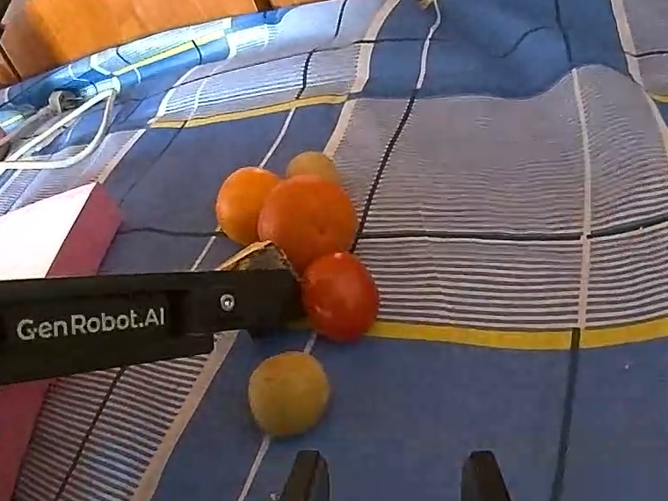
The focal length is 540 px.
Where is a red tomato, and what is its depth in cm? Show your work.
Location: (339, 289)
Opposite edges: (326, 255), (354, 338)
Size in pixels = sqrt((354 - 326)^2 + (338 - 255)^2) = 88 px
True size: about 3.0 cm
Distance from the camera = focal length * true size / size in pixels = 540 * 3.0 / 88 = 18.4 cm
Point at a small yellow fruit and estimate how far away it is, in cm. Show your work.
Location: (290, 392)
Opposite edges: (275, 355), (301, 432)
Size in pixels = sqrt((301 - 275)^2 + (432 - 355)^2) = 81 px
True size: about 2.5 cm
Distance from the camera = focal length * true size / size in pixels = 540 * 2.5 / 81 = 16.7 cm
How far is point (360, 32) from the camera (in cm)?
31.8
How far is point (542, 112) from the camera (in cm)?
24.5
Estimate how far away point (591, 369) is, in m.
0.156
